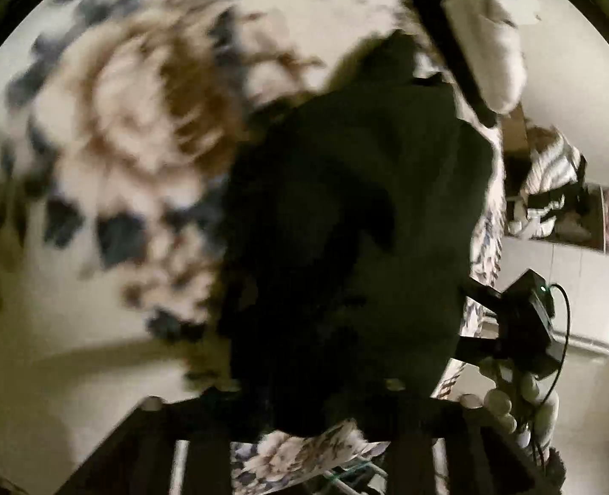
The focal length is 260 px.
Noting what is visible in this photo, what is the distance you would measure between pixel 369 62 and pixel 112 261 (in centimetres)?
20.5

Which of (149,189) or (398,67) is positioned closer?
(149,189)

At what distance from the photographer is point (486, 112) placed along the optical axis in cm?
36.0

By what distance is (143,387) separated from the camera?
10.1cm

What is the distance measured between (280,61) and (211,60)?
1.60 inches

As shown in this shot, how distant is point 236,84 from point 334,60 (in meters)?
0.076

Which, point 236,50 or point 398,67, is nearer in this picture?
point 236,50

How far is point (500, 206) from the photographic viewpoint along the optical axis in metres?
0.539

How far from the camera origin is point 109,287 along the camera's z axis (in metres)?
0.087

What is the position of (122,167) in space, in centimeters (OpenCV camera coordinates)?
(-7.3, -3.4, 8.3)

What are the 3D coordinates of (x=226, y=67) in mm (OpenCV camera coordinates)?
(-38, -89, 101)

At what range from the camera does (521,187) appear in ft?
4.508

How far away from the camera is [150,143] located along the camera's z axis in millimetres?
88

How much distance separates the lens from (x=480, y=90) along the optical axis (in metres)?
0.314

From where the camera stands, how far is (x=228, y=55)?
9.9cm

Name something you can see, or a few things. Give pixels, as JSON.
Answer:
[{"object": "garment", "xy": [346, 212]}]

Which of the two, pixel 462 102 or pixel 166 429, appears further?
pixel 462 102
